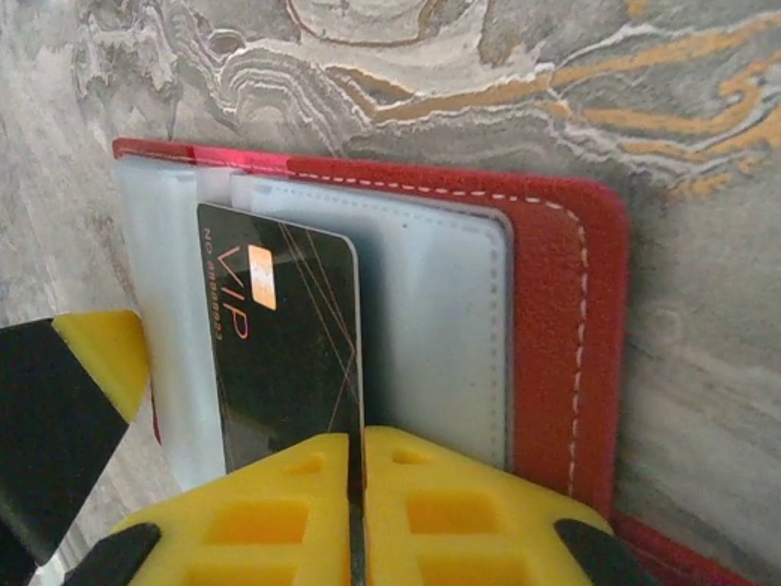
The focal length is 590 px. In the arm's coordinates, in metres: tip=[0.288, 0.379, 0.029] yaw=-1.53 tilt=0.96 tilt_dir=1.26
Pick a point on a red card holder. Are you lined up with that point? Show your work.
Red card holder: pixel (570, 222)
Where the gripper would land if lowered vertically: (412, 436)
Gap right in the picture ≈ 0.032 m
Gap up in the picture ≈ 0.041 m
Picture right, in the arm's axes = (cos(yaw), sin(yaw)) = (cos(-1.53), sin(-1.53)) = (0.041, -0.999)
Picture up, in the arm's axes = (-sin(yaw), cos(yaw)) = (0.999, 0.041)
Move = gap right × picture right + gap up × picture up = 0.032 × (0.041, -0.999) + 0.041 × (0.999, 0.041) = (0.042, -0.030) m
Target = tip + move = (0.288, 0.379) + (0.042, -0.030) = (0.330, 0.349) m
Length of the move = √(0.042² + (-0.030)²) = 0.052 m
Lined up (within 0.02 m)? 0.052 ≥ 0.02, so no
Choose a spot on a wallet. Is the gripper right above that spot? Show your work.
Wallet: pixel (564, 278)
Where the gripper would land if lowered vertically: (412, 436)
Gap right in the picture ≈ 0.030 m
Gap up in the picture ≈ 0.034 m
Picture right, in the arm's axes = (cos(yaw), sin(yaw)) = (cos(-1.53), sin(-1.53)) = (0.041, -0.999)
Picture up, in the arm's axes = (-sin(yaw), cos(yaw)) = (0.999, 0.041)
Move = gap right × picture right + gap up × picture up = 0.030 × (0.041, -0.999) + 0.034 × (0.999, 0.041) = (0.035, -0.029) m
Target = tip + move = (0.288, 0.379) + (0.035, -0.029) = (0.323, 0.350) m
Length of the move = √(0.035² + (-0.029)²) = 0.045 m
Lined up (within 0.02 m)? 0.045 ≥ 0.02, so no
